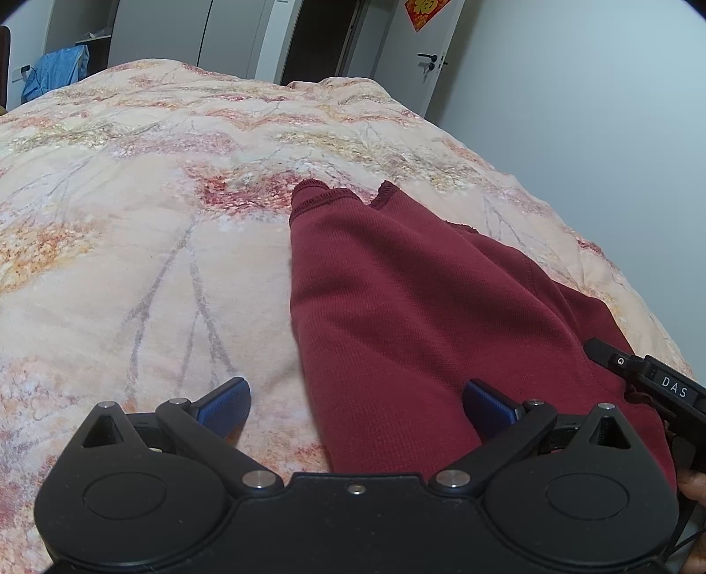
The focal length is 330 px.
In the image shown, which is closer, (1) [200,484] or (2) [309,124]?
(1) [200,484]

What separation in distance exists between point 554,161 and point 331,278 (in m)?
1.771

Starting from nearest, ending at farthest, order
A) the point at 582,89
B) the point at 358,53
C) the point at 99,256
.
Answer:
1. the point at 99,256
2. the point at 582,89
3. the point at 358,53

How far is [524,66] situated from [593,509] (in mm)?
2232

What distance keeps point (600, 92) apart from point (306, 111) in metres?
1.471

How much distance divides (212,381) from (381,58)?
2970 mm

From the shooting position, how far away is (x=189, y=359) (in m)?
0.141

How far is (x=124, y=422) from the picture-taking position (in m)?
0.071

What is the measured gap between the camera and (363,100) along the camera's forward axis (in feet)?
2.956

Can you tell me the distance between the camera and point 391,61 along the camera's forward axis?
2.095 m

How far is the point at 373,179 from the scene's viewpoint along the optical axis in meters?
0.373

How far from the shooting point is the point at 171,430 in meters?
0.075

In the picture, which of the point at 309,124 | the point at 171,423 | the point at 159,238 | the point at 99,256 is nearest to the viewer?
the point at 171,423

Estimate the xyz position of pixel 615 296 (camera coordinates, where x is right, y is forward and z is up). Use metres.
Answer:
(0.324, 0.324, 0.009)

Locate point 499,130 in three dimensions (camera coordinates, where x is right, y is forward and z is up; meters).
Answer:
(0.879, 1.721, 1.078)

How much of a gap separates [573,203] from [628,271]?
447 millimetres

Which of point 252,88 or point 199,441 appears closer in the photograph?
point 199,441

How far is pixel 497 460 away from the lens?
6.6 centimetres

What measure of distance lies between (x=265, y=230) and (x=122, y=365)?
0.151 meters

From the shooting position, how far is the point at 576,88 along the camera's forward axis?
113.8 cm

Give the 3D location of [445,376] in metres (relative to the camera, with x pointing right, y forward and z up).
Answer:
(0.040, 0.146, -0.034)

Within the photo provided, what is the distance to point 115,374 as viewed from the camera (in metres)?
0.121

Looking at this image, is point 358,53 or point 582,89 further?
point 358,53
